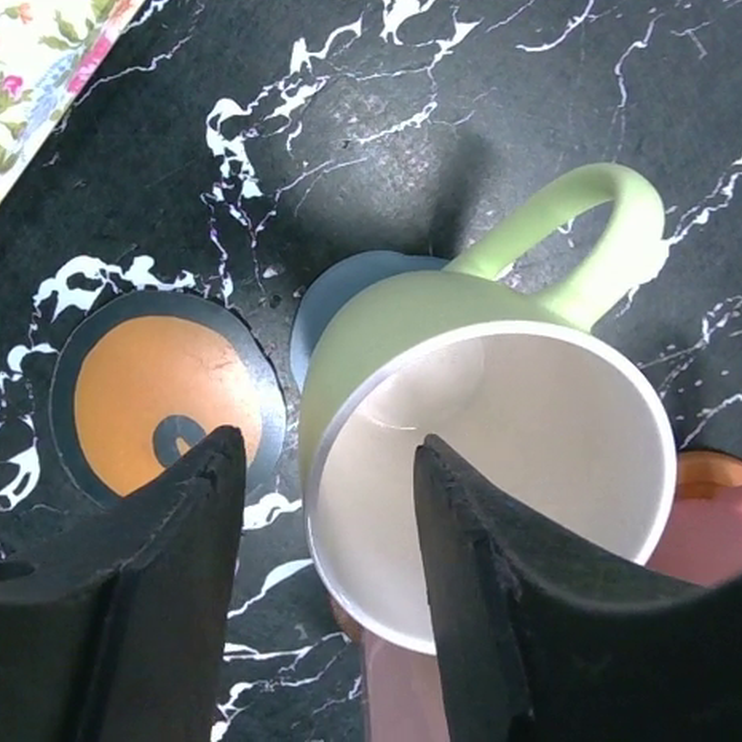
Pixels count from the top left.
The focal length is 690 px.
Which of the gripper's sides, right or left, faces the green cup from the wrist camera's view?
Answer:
right
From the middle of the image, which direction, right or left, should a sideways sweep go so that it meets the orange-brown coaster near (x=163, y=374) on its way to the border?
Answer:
left
